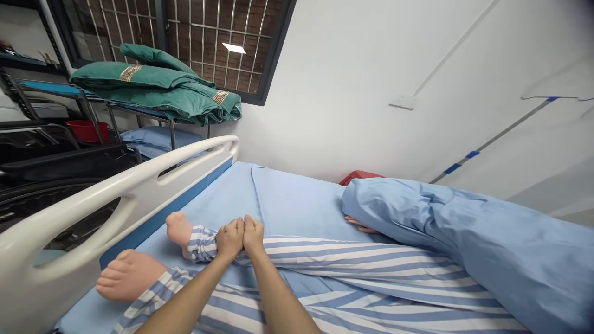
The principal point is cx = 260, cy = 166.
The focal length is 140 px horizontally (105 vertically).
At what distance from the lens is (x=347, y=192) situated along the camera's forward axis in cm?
71.5

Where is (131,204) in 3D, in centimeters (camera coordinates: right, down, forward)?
(-27.2, 10.6, 30.4)

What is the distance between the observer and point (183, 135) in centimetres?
139.6

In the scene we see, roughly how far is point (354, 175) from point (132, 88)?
6.302 ft

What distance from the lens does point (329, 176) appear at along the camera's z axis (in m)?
1.45

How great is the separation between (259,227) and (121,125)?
231.0 cm

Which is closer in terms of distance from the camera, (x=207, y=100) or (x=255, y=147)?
(x=207, y=100)

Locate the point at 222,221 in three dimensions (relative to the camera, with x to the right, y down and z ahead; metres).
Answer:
(-0.133, 0.257, 0.514)

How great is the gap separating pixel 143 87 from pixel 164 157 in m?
0.84

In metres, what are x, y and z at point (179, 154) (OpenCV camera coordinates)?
(-0.199, -0.038, 0.353)

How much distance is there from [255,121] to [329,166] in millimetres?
914

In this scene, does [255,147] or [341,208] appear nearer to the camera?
[341,208]

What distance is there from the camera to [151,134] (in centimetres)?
126.1

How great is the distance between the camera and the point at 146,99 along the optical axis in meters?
0.84

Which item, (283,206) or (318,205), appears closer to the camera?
(283,206)

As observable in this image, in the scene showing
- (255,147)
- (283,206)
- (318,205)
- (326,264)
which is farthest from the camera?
(255,147)

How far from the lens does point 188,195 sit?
50.8 cm

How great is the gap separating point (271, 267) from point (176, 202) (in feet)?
1.12

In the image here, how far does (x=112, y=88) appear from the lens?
0.86m

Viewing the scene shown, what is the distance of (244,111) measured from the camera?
128.1cm

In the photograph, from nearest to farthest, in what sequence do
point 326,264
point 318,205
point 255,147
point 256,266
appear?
point 256,266
point 326,264
point 318,205
point 255,147

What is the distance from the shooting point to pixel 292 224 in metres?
0.58

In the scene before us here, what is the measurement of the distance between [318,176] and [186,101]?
1.33 meters
